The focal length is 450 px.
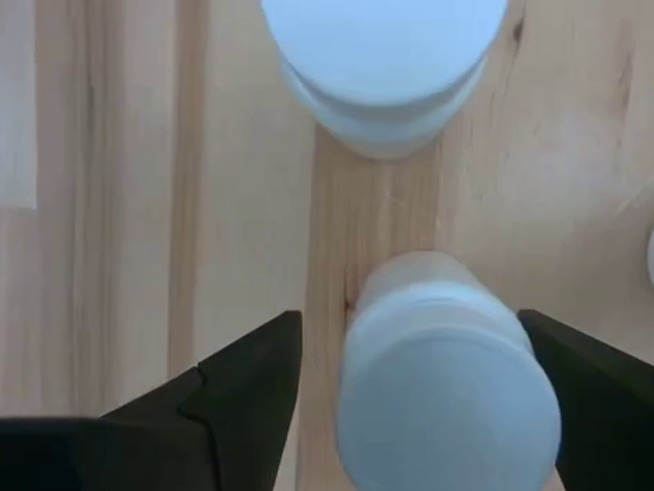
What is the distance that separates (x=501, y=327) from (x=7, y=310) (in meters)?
0.158

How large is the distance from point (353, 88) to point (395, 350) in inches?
1.56

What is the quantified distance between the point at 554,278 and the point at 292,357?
8.6cm

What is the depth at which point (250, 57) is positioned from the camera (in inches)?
5.38

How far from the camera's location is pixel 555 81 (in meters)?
0.125

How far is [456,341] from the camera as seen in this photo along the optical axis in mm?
66

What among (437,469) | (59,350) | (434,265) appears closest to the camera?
(437,469)

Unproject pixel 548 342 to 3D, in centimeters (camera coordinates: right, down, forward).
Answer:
(4.4, 1.9, 8.5)

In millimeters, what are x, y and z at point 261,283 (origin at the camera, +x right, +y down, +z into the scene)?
(-20, 12, 144)

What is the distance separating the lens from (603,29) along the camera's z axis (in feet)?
0.399

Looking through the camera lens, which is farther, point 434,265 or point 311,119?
point 311,119

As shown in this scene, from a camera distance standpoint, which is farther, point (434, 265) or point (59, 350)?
point (59, 350)

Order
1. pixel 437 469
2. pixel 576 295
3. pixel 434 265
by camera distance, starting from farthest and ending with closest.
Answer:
pixel 576 295
pixel 434 265
pixel 437 469

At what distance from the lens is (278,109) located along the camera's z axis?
13.7 cm

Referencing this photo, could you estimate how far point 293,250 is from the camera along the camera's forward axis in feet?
0.464

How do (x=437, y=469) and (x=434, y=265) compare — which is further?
(x=434, y=265)

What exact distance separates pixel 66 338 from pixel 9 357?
0.85 inches

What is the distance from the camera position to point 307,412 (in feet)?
0.480

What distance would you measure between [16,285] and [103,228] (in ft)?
0.119

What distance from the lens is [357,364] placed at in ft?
0.236

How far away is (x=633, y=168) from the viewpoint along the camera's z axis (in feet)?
0.407

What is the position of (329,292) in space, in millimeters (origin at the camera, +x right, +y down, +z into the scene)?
(1, 15, 141)

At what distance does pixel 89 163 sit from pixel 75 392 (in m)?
0.076
